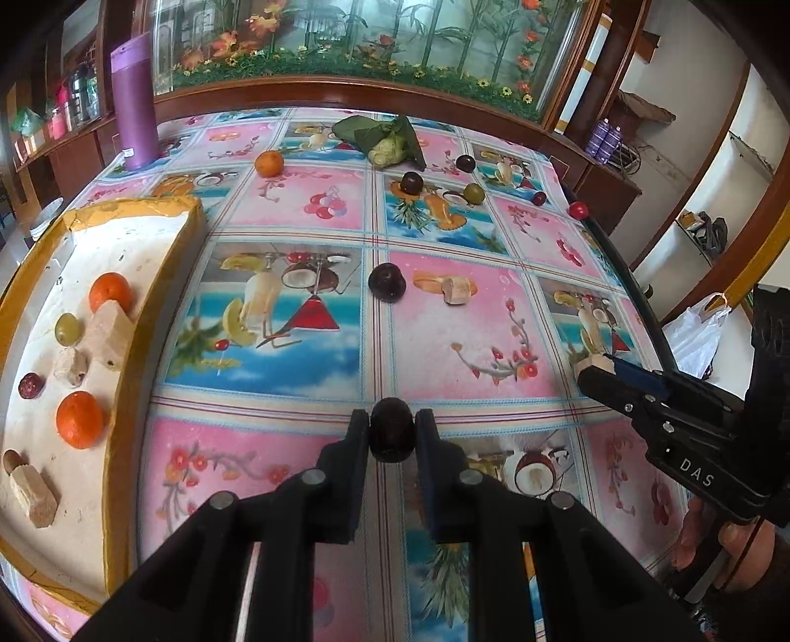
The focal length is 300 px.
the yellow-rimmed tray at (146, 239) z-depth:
19.5cm
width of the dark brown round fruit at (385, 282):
2.3cm
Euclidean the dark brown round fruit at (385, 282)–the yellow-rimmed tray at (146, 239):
22.0cm
